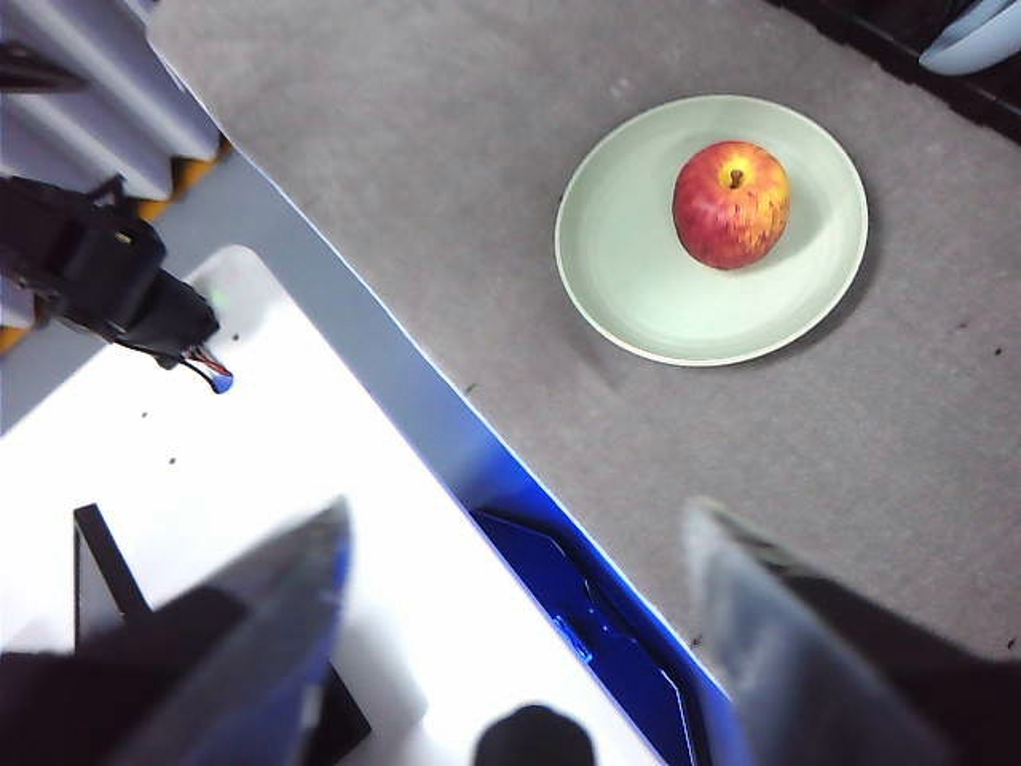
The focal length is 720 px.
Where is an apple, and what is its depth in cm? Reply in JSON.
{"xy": [731, 190], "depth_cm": 42.8}
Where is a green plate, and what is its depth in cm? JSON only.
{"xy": [675, 310], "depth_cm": 48.4}
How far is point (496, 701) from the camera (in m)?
0.43
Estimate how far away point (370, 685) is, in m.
0.45
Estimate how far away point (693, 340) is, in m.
0.47
